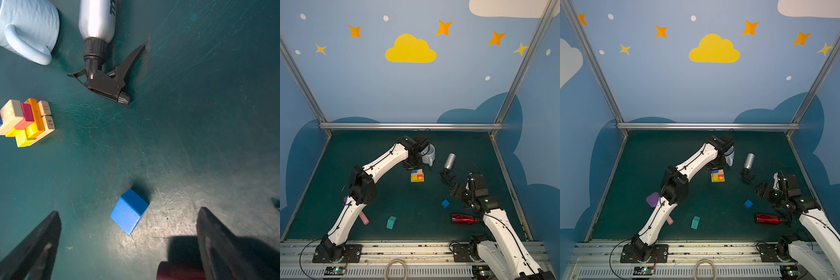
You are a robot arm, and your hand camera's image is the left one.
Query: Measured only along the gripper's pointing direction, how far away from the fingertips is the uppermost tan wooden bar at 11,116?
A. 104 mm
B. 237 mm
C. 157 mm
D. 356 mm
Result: C. 157 mm
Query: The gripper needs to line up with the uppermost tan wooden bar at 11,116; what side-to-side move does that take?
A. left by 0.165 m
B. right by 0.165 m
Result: A. left by 0.165 m
